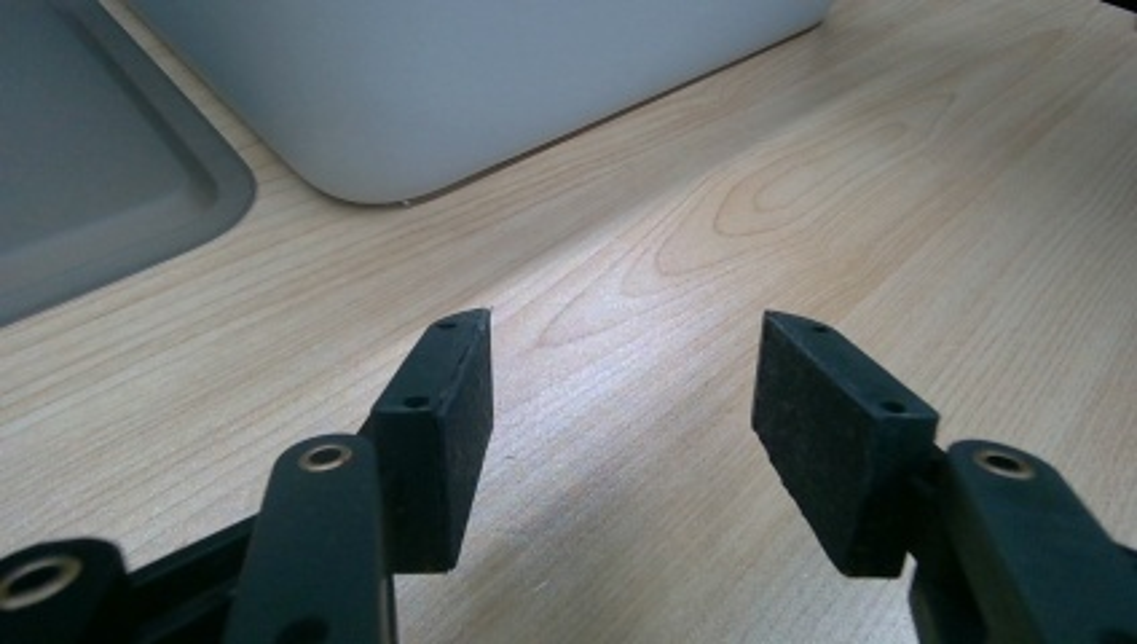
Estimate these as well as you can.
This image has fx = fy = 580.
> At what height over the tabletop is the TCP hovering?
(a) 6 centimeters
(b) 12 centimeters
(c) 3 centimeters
(c)
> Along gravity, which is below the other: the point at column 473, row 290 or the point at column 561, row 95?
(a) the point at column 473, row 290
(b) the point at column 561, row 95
(a)
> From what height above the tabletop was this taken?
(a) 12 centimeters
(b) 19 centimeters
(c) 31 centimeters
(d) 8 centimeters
(a)
